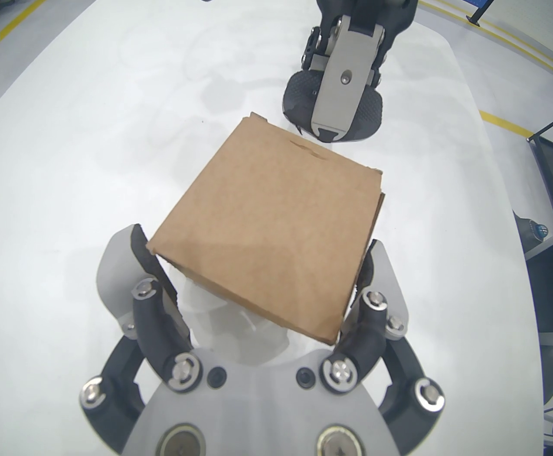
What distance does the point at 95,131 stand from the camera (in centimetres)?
17.2

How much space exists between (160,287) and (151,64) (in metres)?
0.263

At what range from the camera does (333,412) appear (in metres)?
0.050

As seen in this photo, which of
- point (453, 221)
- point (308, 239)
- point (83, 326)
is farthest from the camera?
point (453, 221)

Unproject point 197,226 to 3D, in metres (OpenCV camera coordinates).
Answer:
(-0.033, 0.000, 0.086)

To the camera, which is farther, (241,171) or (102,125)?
(102,125)

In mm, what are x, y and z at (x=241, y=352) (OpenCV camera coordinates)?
(-24, 86, 139)

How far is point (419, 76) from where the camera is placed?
12.68 inches

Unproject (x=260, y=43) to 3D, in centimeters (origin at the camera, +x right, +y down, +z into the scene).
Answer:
(-2.0, -24.2, 26.3)

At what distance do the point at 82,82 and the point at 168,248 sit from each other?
0.245 m

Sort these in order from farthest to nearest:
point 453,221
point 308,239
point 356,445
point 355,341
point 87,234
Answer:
point 453,221 > point 87,234 > point 308,239 > point 355,341 > point 356,445

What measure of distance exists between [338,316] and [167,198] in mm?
153

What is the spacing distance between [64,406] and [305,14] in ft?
1.715

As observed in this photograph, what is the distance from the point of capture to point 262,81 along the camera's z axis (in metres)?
0.237

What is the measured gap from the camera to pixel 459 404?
0.158m

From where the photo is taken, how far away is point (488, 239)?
23.3 cm

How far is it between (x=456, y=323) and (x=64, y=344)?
309 millimetres

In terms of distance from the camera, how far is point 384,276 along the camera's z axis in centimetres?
9.5

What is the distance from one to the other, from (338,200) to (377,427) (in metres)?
0.085

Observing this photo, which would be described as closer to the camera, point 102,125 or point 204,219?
point 204,219

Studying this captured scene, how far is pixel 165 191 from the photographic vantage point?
16.8 cm

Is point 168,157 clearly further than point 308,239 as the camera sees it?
Yes

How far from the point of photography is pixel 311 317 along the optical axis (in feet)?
0.269
